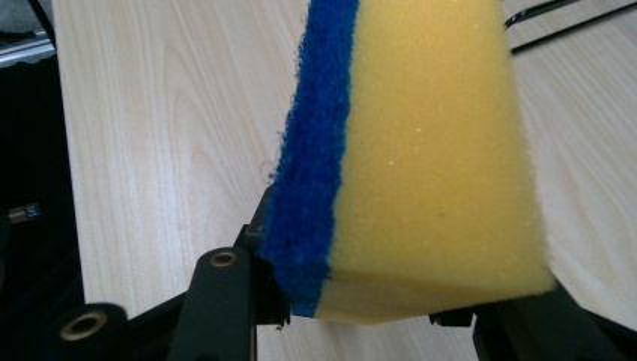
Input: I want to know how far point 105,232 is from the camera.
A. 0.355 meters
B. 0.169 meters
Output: B
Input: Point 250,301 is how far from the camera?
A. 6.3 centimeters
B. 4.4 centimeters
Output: A
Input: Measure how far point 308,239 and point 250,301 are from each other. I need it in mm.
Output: 24 millimeters
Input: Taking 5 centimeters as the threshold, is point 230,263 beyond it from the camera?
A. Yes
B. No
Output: A
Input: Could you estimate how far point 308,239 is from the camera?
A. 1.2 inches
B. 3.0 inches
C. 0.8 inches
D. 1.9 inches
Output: D
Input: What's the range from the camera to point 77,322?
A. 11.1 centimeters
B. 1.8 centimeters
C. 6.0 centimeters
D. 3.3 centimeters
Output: C
